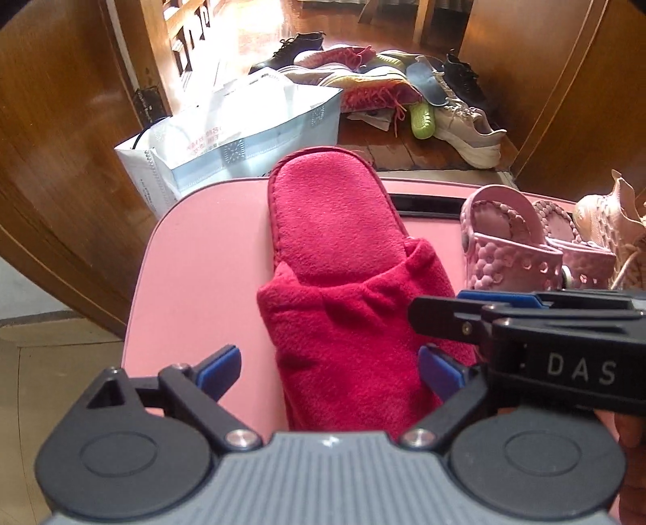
whats closer to the camera point (x=290, y=488) or point (x=146, y=75)
point (x=290, y=488)
Looking at this photo, what's the depth of point (x=581, y=254) (centimetres)?
15.4 centimeters
Need the farther of point (x=206, y=479) and point (x=274, y=40) from the camera.
point (x=274, y=40)
Estimate the extra distance from the camera to point (x=225, y=35) compared with point (x=542, y=91). Answer in centimetres.
59.2 centimeters
